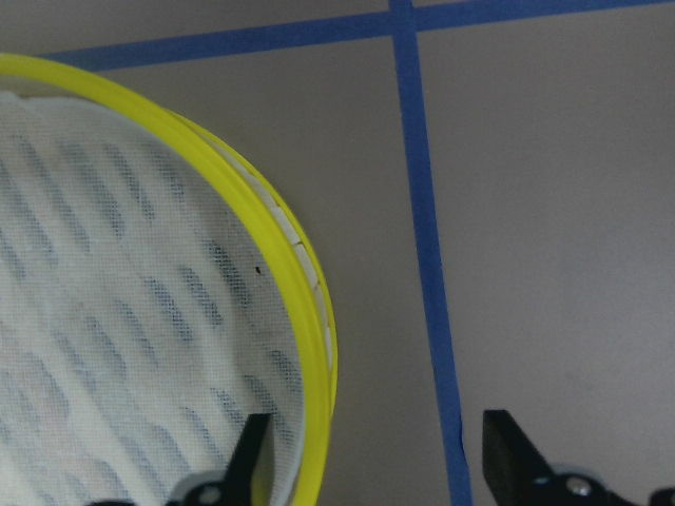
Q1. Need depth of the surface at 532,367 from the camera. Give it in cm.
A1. 21.3 cm

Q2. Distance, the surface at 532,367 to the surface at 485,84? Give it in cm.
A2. 12.3 cm

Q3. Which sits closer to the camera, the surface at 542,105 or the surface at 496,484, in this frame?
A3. the surface at 496,484

